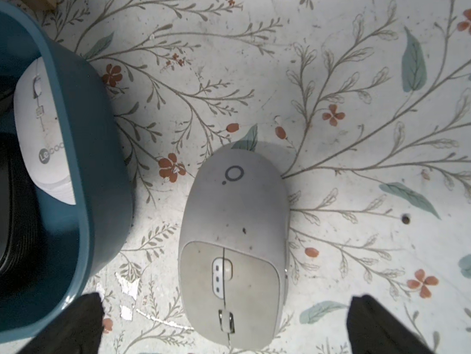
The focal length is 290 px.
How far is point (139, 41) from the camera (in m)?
0.204
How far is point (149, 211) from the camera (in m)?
0.201
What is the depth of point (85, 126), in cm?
15.4
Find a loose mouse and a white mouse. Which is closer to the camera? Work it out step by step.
Loose mouse: pixel (233, 245), depth ~ 15.0 cm
White mouse: pixel (43, 124), depth ~ 18.1 cm
Depths: 15.0 < 18.1
Closer to the camera: loose mouse
